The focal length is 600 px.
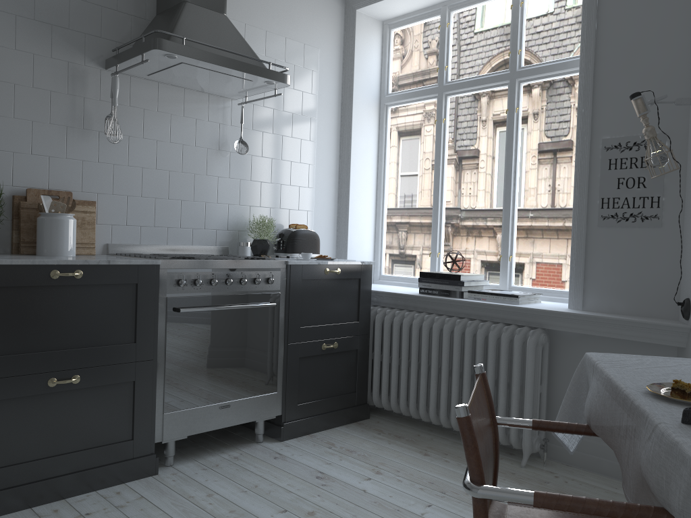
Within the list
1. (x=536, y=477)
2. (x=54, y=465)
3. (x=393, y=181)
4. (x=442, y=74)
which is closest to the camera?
(x=54, y=465)

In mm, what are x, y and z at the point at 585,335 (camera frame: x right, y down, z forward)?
(1271, 406, 3172)

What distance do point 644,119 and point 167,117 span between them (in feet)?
8.31

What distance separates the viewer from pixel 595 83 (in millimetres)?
3141

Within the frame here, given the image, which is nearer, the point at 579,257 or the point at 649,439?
the point at 649,439

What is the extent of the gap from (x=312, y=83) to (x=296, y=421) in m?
2.34

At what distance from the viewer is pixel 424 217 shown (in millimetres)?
4386

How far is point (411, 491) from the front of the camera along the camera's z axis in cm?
279

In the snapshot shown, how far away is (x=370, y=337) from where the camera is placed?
156 inches

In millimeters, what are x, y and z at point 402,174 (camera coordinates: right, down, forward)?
(432, -642, 4536)

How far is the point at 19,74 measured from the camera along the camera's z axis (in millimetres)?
2945

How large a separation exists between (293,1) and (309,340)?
7.64ft

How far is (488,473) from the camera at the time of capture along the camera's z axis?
1.38 meters

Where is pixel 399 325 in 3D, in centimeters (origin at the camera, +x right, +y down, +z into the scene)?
(35, 42, 380)

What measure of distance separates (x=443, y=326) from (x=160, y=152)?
195 cm

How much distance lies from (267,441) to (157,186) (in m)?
1.60

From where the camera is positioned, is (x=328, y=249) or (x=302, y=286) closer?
(x=302, y=286)

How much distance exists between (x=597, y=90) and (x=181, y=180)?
2.38 meters

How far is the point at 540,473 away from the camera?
3.07 metres

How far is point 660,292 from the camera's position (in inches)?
115

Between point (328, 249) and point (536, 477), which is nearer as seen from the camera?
point (536, 477)

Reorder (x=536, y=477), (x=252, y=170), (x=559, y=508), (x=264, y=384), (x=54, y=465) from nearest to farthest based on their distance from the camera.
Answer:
(x=559, y=508)
(x=54, y=465)
(x=536, y=477)
(x=264, y=384)
(x=252, y=170)

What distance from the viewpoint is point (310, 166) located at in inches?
169
